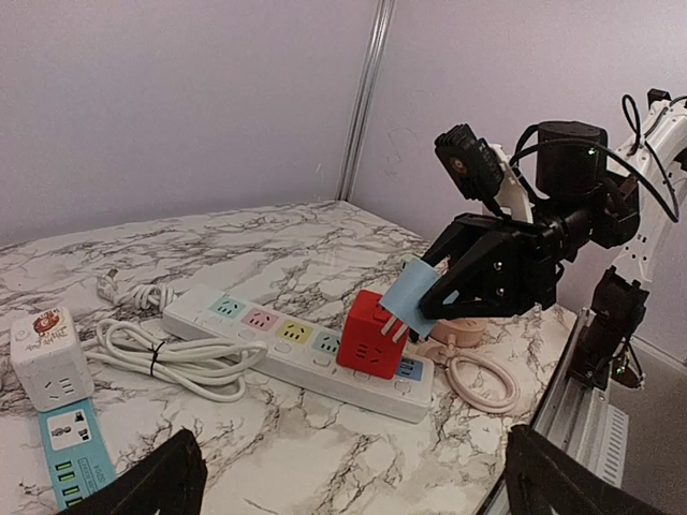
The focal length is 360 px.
Which is further into the scene, the spot at 496,435 or the spot at 413,119? Answer in JSON.
=> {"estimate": "spot at 413,119"}
Which is further into the scene, the spot at 330,342 or the spot at 583,159? Answer in JSON.
=> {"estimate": "spot at 330,342"}
Which is further into the scene, the spot at 202,342 or the spot at 368,34? Answer in JSON.
=> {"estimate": "spot at 368,34"}
